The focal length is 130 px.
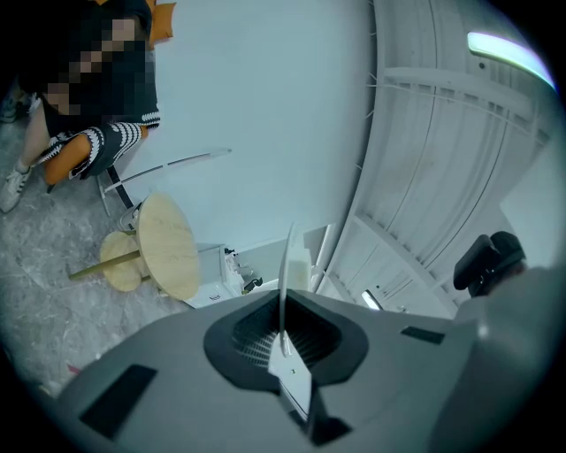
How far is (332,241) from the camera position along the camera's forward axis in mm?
2468

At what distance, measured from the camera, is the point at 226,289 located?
4.410 feet

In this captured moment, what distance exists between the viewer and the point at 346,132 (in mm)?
1219

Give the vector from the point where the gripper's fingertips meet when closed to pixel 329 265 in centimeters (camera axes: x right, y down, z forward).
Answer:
(106.5, 81.5, 273.9)

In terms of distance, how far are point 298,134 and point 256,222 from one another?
1.027 metres

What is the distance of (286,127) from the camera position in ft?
3.353

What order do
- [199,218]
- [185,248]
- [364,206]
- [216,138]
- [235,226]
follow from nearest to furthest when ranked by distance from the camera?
[185,248] → [216,138] → [199,218] → [235,226] → [364,206]

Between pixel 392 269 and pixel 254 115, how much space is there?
245.6 cm

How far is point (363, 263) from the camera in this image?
2111 mm

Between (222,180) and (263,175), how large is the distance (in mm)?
381

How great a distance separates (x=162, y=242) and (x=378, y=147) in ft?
7.004

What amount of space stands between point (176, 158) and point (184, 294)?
0.993m

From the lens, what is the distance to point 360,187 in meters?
1.610

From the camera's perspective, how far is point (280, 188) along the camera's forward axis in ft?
4.562

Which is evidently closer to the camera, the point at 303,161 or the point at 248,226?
the point at 303,161

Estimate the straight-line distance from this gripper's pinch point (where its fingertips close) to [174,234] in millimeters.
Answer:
789

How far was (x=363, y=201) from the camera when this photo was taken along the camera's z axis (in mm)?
1737

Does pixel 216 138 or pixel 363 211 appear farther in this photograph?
pixel 363 211

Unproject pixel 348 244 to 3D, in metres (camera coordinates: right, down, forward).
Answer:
(1.266, 0.328, 2.356)

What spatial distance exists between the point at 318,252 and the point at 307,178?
6.046 ft

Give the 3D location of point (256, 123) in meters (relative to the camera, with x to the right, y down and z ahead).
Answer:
(-0.200, -0.847, 0.923)

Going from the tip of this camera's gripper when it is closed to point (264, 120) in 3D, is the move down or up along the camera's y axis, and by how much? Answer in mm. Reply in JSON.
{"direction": "up", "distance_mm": 932}

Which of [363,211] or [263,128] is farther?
[363,211]

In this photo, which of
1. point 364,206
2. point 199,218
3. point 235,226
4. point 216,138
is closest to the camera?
point 216,138

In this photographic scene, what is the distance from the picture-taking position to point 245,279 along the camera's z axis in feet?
7.584

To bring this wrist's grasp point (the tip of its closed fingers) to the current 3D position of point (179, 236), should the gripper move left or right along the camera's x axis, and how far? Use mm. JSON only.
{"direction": "left", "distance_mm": 606}

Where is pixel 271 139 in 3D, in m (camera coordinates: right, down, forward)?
(-0.084, -0.771, 1.049)
